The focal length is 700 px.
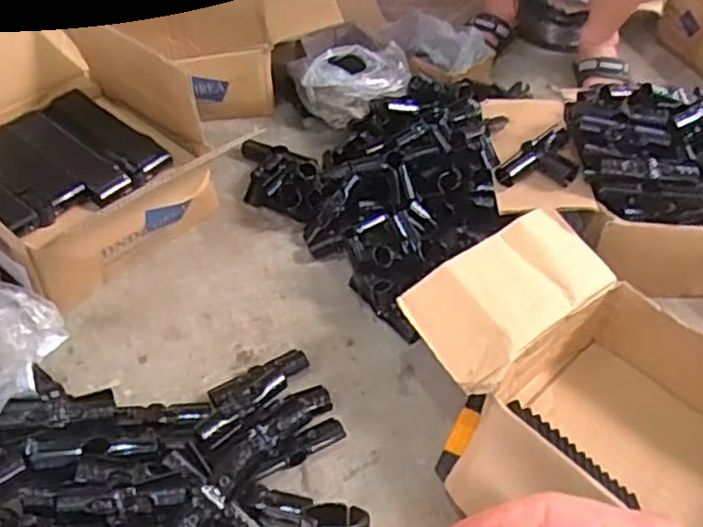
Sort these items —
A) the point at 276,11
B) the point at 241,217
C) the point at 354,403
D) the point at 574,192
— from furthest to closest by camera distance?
1. the point at 276,11
2. the point at 241,217
3. the point at 574,192
4. the point at 354,403

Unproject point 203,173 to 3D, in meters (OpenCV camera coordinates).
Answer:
(-0.224, -0.137, 1.067)

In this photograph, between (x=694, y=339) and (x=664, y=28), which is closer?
(x=694, y=339)

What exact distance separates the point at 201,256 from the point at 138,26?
418 mm

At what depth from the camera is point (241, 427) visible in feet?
2.726

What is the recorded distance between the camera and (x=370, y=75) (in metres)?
1.300

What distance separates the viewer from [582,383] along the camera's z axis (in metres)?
0.970

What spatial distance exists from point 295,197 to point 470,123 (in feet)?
0.968

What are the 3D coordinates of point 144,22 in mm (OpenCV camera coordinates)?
(-347, -403, 1176)

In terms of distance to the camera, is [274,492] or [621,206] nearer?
[274,492]

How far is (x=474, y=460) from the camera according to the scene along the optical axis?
0.779 metres

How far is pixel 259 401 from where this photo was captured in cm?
84.9

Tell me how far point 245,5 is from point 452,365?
2.511ft

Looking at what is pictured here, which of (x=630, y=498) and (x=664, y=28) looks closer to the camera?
(x=630, y=498)

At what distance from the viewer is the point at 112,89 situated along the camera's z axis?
4.004 feet

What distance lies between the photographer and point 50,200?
998mm

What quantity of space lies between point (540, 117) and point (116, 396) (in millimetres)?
753

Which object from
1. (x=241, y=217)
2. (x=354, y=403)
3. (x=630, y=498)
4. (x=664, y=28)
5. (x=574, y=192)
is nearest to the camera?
(x=630, y=498)

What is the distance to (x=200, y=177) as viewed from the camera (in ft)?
3.506

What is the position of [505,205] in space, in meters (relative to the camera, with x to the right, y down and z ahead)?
(0.221, -0.083, 1.007)

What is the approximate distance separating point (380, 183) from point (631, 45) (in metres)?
0.982

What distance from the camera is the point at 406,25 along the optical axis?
152.0cm

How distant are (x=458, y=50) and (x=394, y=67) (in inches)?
7.77
